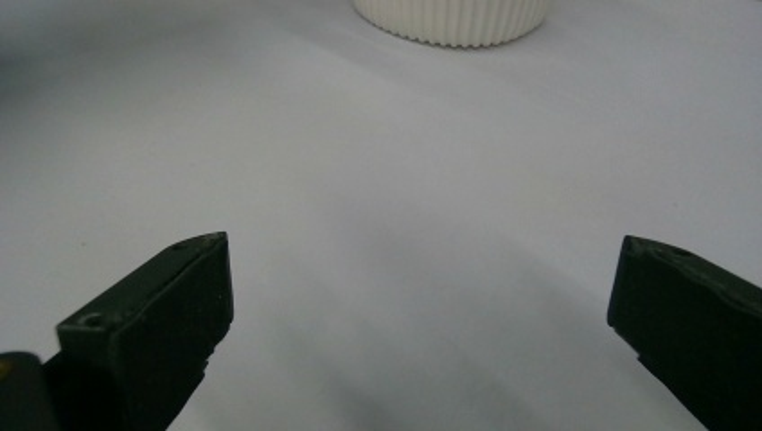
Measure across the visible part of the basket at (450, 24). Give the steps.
Real size ≈ 11.1 cm
Opposite edges: (372, 24), (540, 24)
Size in the image = 540 − 372 = 168 px
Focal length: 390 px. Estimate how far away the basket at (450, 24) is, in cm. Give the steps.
Distance from the camera = focal length × real size ÷ size in the image = 390 × 11.1 ÷ 168 = 25.8 cm
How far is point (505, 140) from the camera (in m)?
0.195
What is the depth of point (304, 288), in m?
0.148
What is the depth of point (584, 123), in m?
0.201
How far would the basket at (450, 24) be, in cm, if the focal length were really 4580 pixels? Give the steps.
Distance from the camera = focal length × real size ÷ size in the image = 4580 × 11.1 ÷ 168 = 302.6 cm
